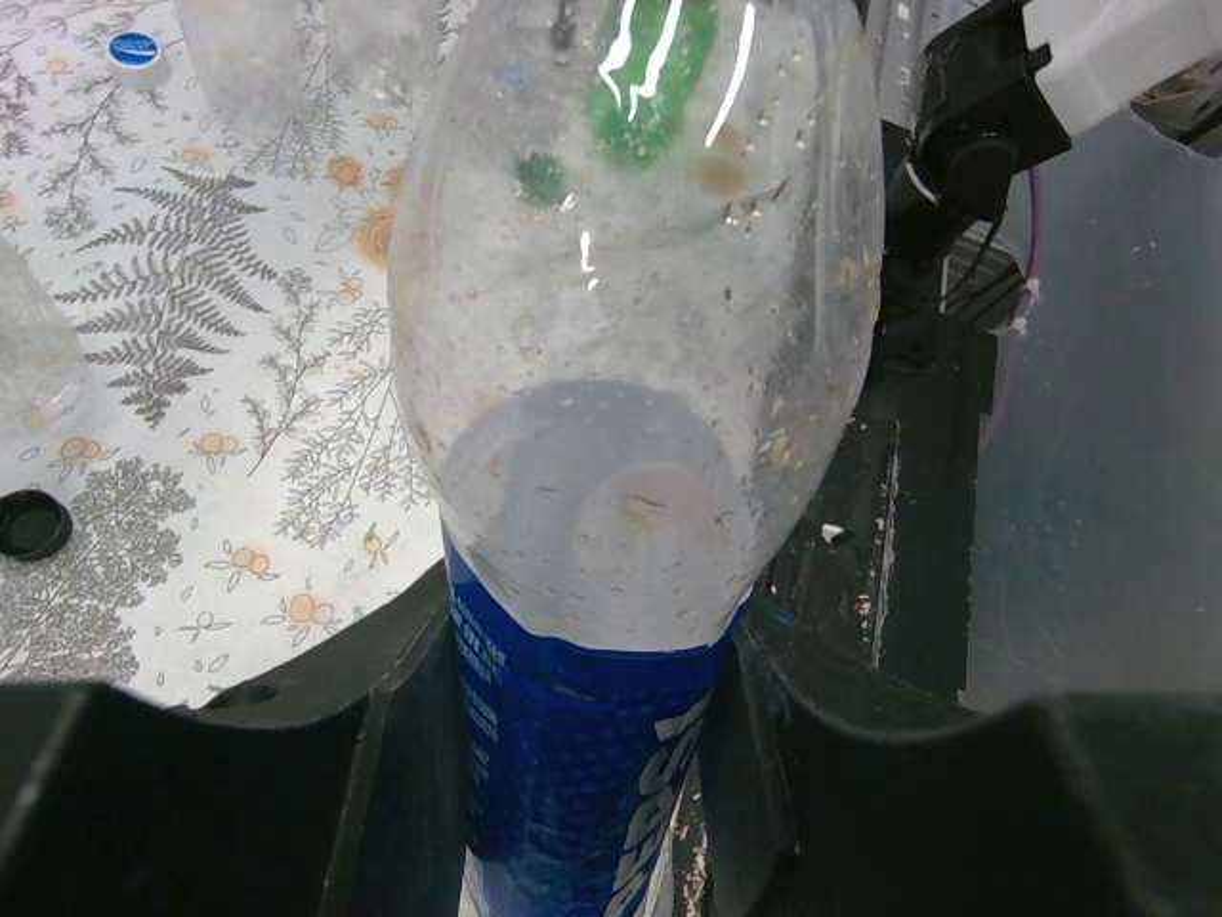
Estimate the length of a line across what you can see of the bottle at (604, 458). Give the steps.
Physical span ~ 4.6 cm
Opposite edges: (422, 458), (829, 458)
Span in pixels = 829 - 422 = 407 px
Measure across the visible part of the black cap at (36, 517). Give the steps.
Physical span ~ 3.1 cm
Opposite edges: (36, 491), (36, 560)
Span in pixels = 560 - 491 = 69 px
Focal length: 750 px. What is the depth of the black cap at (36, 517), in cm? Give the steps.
Distance from the camera = focal length * physical span / span in pixels = 750 * 3.1 / 69 = 33.7 cm
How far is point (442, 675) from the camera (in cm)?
9.0
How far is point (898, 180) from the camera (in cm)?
45.9
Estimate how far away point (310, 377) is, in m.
0.387
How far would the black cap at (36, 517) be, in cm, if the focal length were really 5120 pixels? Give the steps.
Distance from the camera = focal length * physical span / span in pixels = 5120 * 3.1 / 69 = 230.0 cm
